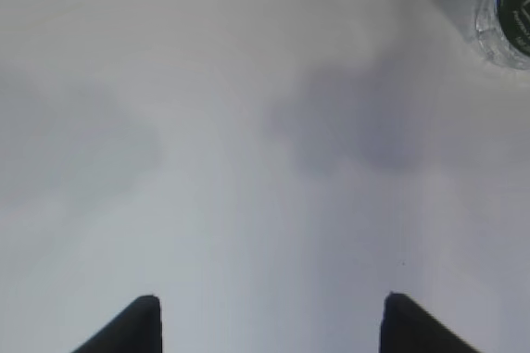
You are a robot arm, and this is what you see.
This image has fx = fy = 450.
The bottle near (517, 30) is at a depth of twenty-five centimetres.
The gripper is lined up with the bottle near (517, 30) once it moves fourteen centimetres right and seven centimetres up.
